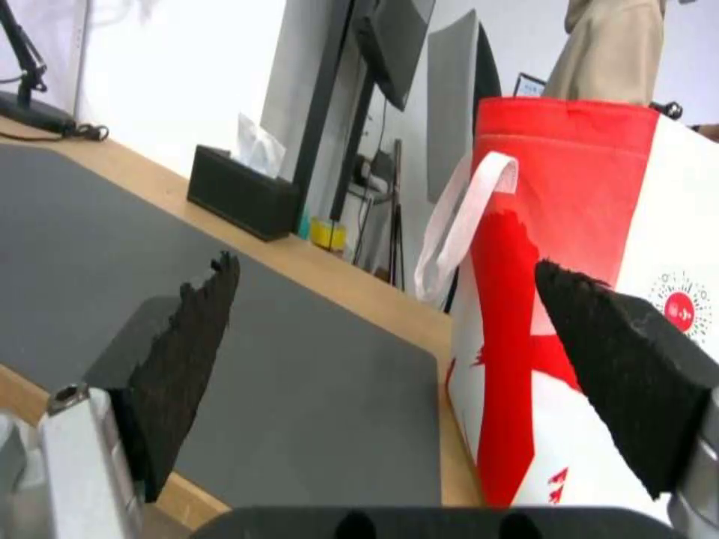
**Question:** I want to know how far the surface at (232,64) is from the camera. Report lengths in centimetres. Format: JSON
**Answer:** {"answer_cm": 94.1}

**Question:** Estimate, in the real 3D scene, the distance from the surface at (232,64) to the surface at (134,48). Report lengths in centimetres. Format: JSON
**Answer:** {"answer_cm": 30.1}

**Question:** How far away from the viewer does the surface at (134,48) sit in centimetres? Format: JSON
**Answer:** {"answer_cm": 100.3}

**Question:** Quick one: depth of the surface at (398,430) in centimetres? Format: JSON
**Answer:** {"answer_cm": 43.0}

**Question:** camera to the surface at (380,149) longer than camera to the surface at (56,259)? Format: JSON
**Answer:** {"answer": true}

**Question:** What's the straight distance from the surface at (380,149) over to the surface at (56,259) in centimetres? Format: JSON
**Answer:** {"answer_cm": 267.3}

